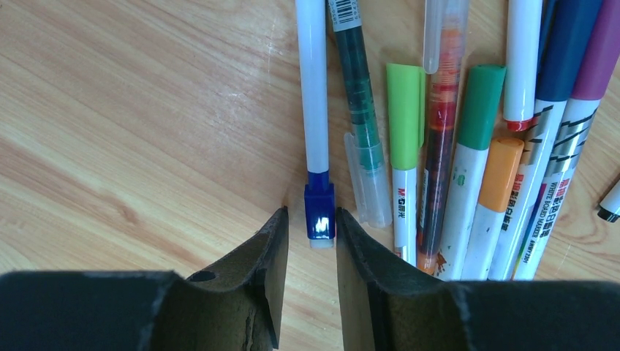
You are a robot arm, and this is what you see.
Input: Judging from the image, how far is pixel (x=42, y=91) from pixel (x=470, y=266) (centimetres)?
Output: 20.4 cm
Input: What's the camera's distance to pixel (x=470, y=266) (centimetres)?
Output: 15.4 cm
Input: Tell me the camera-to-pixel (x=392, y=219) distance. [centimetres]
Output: 14.7 cm
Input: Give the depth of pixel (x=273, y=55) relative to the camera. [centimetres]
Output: 11.8 cm
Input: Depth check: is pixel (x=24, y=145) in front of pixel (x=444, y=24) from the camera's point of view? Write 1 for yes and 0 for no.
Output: 0
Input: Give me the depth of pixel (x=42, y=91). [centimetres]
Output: 12.6 cm
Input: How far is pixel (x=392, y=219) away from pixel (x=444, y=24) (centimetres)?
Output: 8.2 cm
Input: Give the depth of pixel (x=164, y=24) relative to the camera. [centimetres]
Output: 11.4 cm
